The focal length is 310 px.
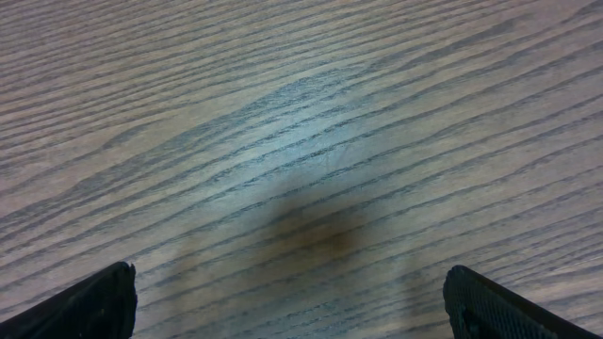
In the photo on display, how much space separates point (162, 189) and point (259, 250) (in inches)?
2.14

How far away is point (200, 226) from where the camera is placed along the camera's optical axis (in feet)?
0.47

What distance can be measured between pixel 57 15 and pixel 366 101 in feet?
0.54

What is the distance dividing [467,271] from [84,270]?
0.524 ft

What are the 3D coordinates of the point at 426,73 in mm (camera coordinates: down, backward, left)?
(-46, -147, -62)

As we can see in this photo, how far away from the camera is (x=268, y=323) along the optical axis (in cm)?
13.7

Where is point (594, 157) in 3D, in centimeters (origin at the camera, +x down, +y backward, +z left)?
(-0.5, -14.0, -13.7)

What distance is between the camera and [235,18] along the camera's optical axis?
153mm

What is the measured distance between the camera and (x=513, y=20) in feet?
0.49

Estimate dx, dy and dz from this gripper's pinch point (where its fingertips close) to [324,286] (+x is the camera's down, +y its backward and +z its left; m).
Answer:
(0.019, -0.043, -0.012)

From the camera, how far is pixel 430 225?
139 millimetres

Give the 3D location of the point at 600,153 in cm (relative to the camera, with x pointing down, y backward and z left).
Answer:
(-0.7, -14.0, -13.9)

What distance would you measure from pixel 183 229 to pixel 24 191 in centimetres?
8.1

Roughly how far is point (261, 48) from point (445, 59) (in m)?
0.09

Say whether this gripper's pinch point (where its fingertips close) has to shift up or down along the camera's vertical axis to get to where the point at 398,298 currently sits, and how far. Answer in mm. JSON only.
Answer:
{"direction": "down", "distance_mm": 24}

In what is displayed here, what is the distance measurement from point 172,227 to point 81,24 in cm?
11.6

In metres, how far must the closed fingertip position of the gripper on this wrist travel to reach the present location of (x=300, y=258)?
0.04

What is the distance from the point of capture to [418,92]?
14.6 cm

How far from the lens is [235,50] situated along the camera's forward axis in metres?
0.15

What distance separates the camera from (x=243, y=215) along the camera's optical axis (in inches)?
5.60

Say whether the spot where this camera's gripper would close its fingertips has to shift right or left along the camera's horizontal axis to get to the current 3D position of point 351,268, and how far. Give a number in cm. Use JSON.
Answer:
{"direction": "right", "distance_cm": 2.4}

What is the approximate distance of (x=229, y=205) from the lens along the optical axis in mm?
143
